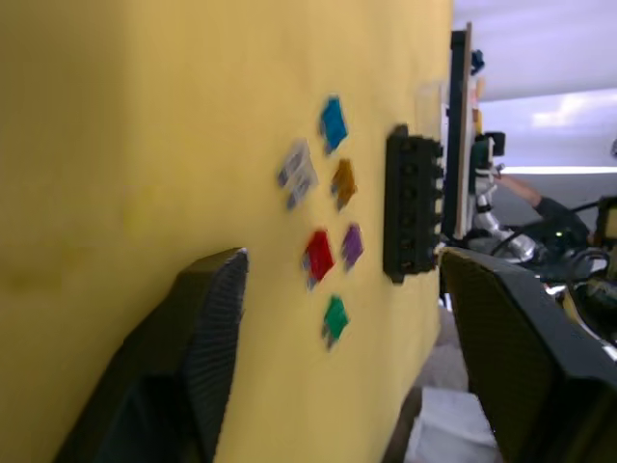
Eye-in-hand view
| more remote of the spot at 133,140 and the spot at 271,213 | the spot at 271,213 |
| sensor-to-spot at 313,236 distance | 0.152 meters |
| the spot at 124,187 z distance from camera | 0.072 meters |
